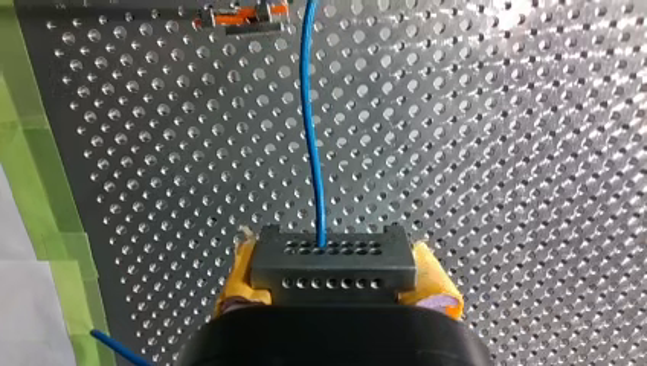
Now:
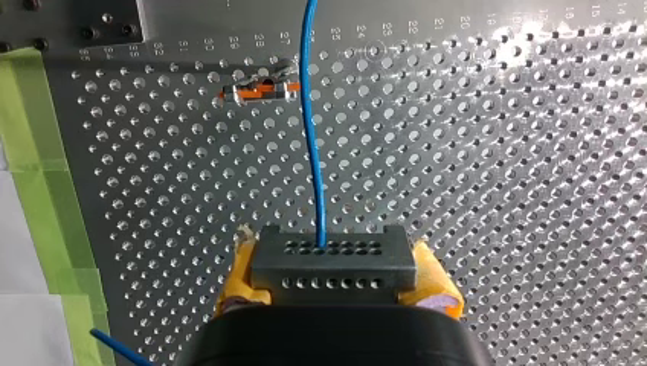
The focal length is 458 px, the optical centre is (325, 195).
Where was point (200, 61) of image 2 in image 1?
[183, 7]
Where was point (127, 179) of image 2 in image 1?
[112, 137]
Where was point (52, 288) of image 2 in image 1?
[40, 254]
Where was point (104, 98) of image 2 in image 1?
[83, 50]
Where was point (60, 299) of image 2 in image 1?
[48, 266]
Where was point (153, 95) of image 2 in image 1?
[135, 45]
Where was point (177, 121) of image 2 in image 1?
[162, 73]
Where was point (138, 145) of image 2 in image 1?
[121, 101]
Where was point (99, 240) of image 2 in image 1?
[86, 203]
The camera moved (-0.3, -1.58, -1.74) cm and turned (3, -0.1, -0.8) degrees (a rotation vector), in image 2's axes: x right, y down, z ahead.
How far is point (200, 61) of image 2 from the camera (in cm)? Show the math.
In image 1: (183, 7)
Lens distortion: small
Corrected for the turn = (183, 7) rotated by (-3, 0.1, 0.8) degrees = (189, 33)
Parallax in y = 33 - 61 = -28 px
Pixels from centre = 33 - 195 = -162 px
Depth = (focal length × move down - pixels from centre × move ahead) / parallax = (458 × (-1.58) - (-162) × (-1.74)) / (-28) = (-723.64 - 281.88) / (-28) = -1005.52 / (-28) = 35.9 cm
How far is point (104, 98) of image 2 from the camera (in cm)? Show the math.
In image 1: (83, 50)
Lens distortion: small
Corrected for the turn = (83, 50) rotated by (-3, 0.1, 0.8) degrees = (90, 73)
Parallax in y = 73 - 98 = -25 px
Pixels from centre = 73 - 195 = -122 px
Depth = (focal length × move down - pixels from centre × move ahead) / parallax = (458 × (-1.58) - (-122) × (-1.74)) / (-25) = (-723.64 - 212.28) / (-25) = -935.92 / (-25) = 37.4 cm
